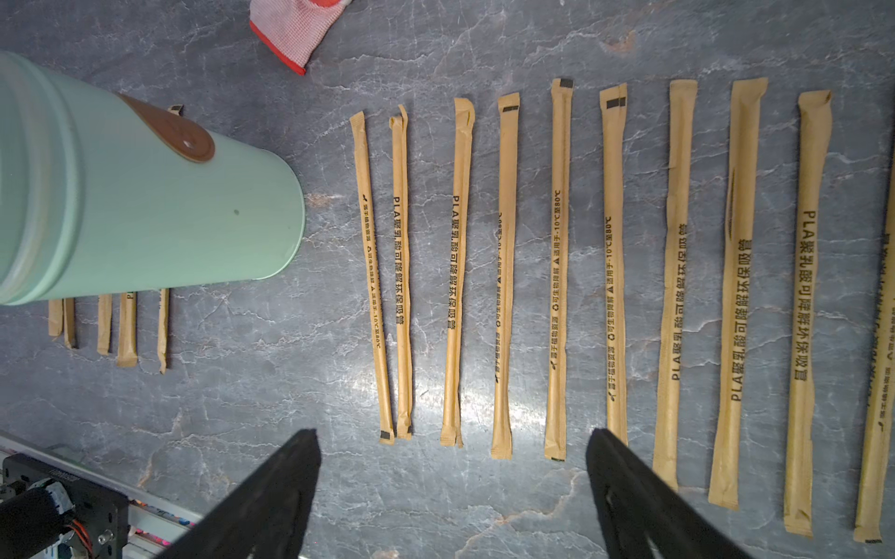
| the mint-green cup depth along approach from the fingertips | 8 cm |
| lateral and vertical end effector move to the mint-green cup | 15 cm to the left, then 4 cm up |
